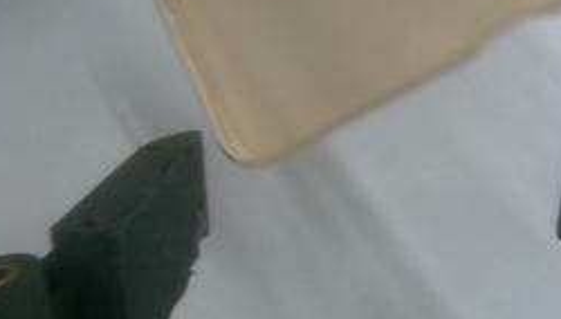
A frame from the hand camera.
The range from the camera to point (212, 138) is 228 millimeters.
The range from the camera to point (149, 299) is 77 millimeters.
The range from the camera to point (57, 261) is 70 millimeters.
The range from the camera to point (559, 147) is 246 millimeters.
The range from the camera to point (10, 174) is 210 millimeters.
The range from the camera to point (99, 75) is 238 millimeters.
